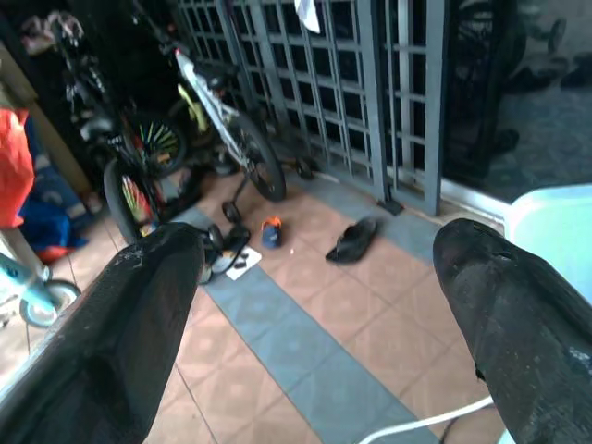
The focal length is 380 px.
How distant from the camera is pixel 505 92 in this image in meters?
0.962

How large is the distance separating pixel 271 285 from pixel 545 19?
3.202ft

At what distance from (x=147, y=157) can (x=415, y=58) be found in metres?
1.027

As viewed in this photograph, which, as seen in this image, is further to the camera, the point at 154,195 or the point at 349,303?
the point at 154,195

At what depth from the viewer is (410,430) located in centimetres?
80.1

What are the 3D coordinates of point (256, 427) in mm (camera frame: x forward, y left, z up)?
(871, 105, -481)

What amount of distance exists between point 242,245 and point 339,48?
0.709 m

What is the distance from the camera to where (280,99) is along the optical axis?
4.935 feet

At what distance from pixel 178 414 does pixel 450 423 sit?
64.3cm

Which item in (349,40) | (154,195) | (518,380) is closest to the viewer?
(518,380)

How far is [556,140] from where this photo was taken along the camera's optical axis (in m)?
0.945

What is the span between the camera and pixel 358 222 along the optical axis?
4.045 feet

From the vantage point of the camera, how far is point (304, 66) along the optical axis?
130.6cm

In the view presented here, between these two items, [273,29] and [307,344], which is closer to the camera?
[307,344]

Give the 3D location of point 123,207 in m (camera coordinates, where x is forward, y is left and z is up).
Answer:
(1.060, 0.507, 0.042)

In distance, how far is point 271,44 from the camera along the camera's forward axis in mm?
1377

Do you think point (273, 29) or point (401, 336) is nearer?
point (401, 336)

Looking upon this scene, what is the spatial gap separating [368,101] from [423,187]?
0.329 metres

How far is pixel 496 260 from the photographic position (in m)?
0.076

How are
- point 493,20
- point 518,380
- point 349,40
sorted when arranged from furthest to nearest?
point 349,40
point 493,20
point 518,380

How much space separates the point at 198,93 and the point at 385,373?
4.029ft

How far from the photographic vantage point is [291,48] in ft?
4.299

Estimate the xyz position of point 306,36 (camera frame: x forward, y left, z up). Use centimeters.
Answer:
(120.2, -1.6, 60.0)
